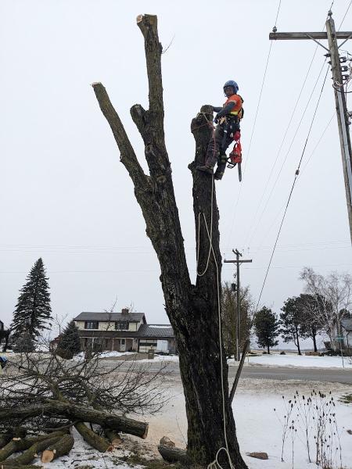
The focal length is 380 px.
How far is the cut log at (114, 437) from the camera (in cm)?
516.8
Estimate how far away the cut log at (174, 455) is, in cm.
443.4
